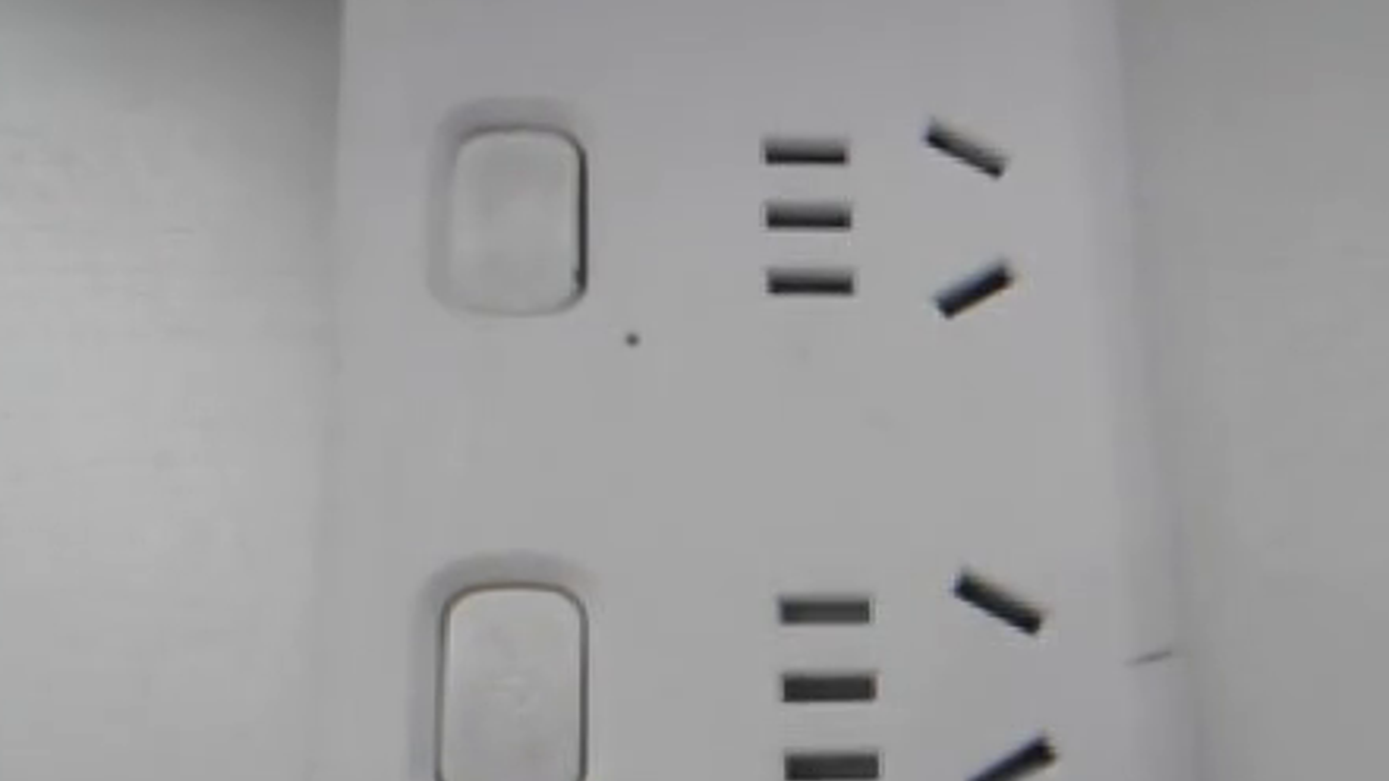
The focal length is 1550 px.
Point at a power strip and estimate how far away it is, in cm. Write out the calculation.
Pixel: (754, 760)
Edge pixels: (332, 511), (1157, 511)
Span in the image = 1157 - 332 = 825 px
Real span ~ 6.9 cm
Distance from the camera = focal length * real span / span in the image = 1550 * 6.9 / 825 = 13.0 cm
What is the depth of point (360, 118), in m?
0.14
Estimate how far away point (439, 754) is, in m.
0.12
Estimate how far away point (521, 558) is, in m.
0.13
